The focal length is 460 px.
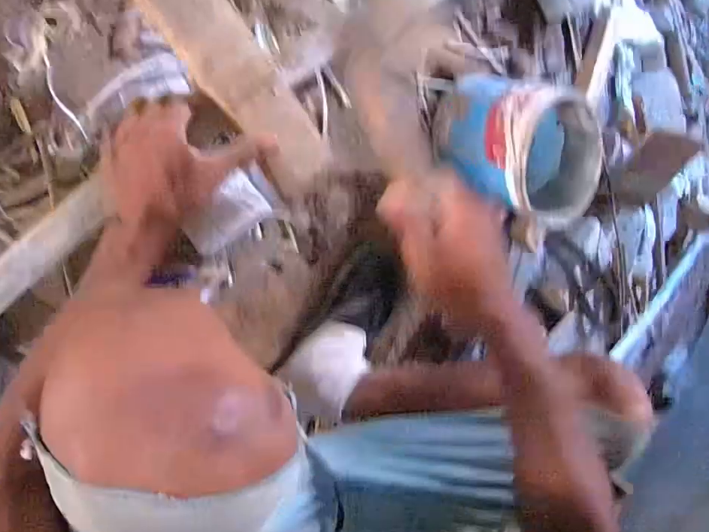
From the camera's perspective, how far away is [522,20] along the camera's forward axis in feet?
2.278

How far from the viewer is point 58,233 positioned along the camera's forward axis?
0.377 m

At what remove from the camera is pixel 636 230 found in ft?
3.255

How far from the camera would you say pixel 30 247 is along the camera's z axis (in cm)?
36.5

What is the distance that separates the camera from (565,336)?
35.86 inches

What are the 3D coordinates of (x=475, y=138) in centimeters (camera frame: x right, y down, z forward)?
(17.0, -16.9, 59.5)

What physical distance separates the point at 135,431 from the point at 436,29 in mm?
677

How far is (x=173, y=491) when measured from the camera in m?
0.143

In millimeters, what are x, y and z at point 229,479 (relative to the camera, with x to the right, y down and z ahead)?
(-43, 79, 153)

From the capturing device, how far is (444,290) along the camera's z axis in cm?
35.0

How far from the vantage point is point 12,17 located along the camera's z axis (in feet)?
1.185

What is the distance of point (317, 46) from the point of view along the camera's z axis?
566mm

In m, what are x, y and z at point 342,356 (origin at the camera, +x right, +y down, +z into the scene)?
(-0.014, 0.118, 0.603)
